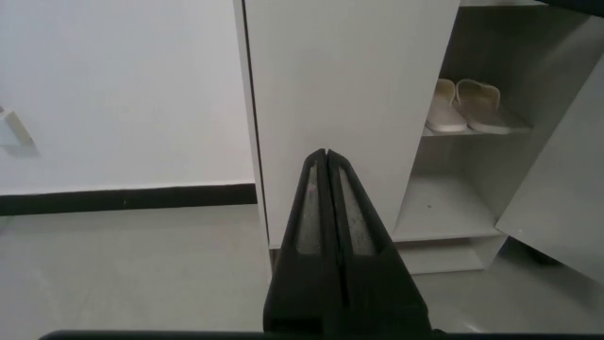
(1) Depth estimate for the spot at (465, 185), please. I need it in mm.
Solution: ~569 mm
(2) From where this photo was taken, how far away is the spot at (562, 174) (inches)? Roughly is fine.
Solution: ~15 in
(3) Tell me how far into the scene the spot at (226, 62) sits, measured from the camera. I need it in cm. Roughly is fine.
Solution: ~49 cm
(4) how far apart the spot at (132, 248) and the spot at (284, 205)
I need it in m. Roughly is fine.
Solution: ~0.37 m
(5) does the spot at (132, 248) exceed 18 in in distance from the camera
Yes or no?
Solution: yes
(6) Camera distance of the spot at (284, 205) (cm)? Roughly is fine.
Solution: ~40 cm
